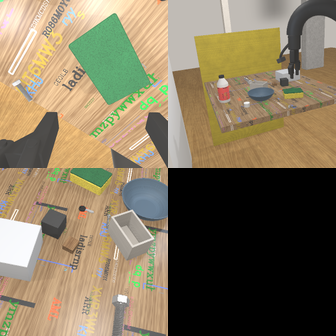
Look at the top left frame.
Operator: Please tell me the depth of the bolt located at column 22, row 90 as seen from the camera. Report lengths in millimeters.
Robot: 214 millimeters.
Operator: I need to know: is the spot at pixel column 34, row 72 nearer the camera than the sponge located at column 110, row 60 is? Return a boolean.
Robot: False
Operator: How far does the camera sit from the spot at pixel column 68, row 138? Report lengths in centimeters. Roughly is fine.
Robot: 113 centimeters.
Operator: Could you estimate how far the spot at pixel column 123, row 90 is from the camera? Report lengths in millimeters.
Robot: 174 millimeters.
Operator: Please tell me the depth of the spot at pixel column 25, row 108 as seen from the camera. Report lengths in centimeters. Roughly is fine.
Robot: 102 centimeters.
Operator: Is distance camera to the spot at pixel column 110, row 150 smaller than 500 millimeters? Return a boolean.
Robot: False
